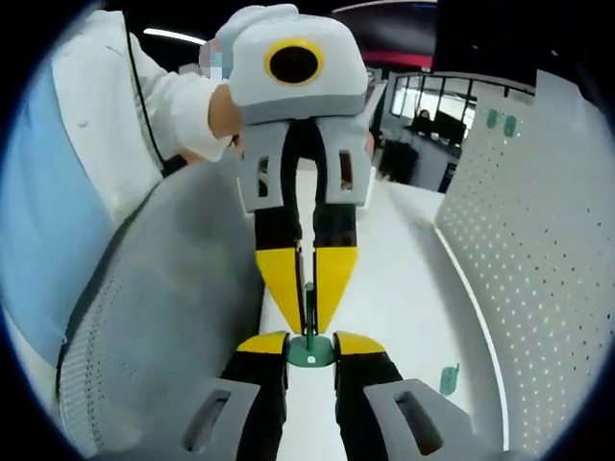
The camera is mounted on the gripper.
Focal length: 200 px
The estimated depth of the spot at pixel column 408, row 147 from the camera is 86.0 inches.
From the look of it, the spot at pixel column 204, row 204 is 8.9 inches from the camera.
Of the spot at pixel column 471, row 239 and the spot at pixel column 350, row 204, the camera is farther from the spot at pixel column 471, row 239.
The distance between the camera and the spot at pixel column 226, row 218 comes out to 10.3 inches.
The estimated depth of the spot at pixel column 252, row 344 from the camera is 3.3 inches.
